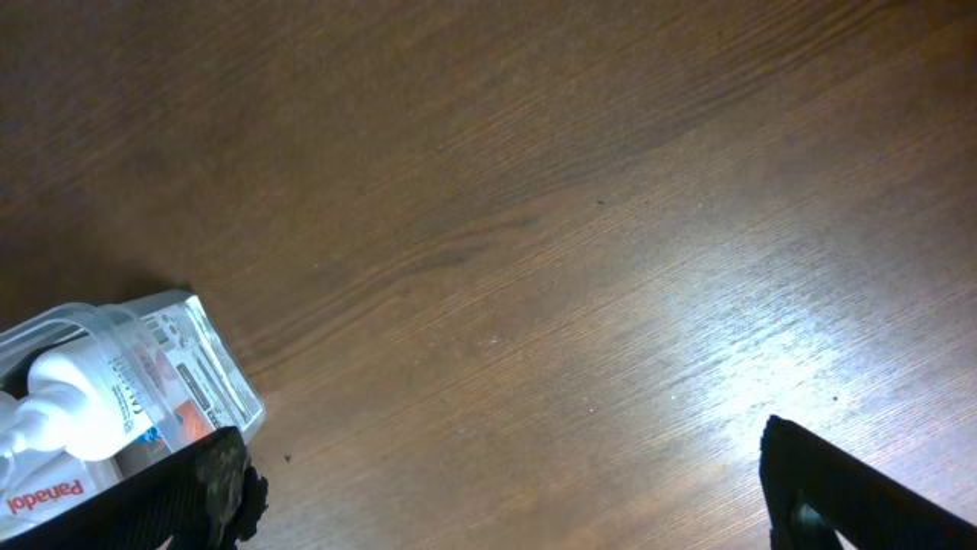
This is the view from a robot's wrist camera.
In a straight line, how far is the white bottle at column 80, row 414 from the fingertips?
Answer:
25.3 centimetres
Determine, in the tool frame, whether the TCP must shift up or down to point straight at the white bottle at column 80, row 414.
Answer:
down
